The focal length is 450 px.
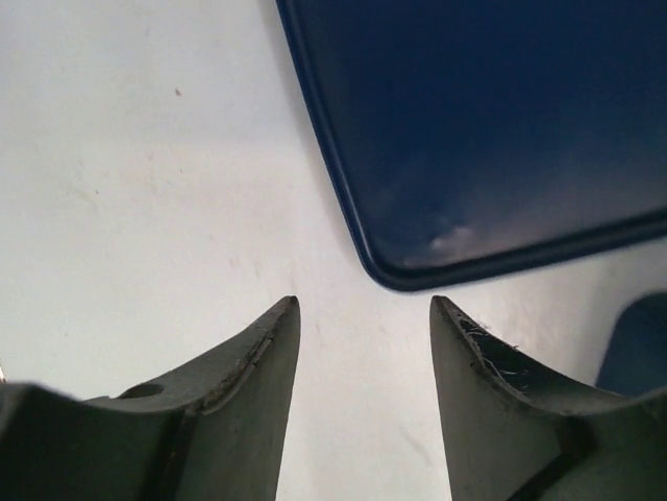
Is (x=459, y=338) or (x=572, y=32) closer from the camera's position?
(x=459, y=338)

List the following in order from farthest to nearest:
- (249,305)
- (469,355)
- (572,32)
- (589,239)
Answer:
(249,305) > (589,239) > (572,32) > (469,355)

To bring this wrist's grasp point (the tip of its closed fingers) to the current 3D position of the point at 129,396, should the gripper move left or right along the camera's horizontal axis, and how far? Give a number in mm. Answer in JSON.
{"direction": "left", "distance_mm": 43}

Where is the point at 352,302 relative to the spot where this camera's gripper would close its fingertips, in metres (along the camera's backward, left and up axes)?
(-0.081, 0.000, -0.008)

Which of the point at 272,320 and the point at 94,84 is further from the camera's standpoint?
the point at 94,84

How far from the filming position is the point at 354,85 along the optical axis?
0.195 m

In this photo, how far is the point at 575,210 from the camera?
0.195m

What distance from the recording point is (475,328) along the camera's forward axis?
0.109 m

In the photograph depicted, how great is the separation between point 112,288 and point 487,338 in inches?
8.44

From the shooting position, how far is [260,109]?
0.206 metres

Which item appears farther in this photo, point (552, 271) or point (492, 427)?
point (552, 271)

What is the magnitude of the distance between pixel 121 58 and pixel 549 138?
19.4 cm

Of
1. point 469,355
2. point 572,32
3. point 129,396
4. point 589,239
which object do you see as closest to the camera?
point 129,396

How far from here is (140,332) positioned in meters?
0.256

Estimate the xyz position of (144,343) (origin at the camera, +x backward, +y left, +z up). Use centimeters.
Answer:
(-25.8, 10.5, -5.2)

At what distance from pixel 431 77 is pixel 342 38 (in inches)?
1.64

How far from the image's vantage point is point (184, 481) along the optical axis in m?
0.065

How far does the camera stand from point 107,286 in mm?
250

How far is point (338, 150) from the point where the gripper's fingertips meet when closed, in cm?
8.5

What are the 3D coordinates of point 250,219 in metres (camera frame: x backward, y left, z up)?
(-0.224, 0.040, 0.015)

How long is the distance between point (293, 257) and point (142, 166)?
0.085 metres

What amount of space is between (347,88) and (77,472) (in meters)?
0.178

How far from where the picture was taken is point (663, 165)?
0.183 metres

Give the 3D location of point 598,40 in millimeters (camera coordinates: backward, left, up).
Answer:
(-173, -108, 86)

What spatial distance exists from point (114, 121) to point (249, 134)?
6.6 cm

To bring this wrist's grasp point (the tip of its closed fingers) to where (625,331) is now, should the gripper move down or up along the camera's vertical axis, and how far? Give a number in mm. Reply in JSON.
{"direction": "down", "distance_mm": 21}

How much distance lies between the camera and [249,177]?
8.56 inches
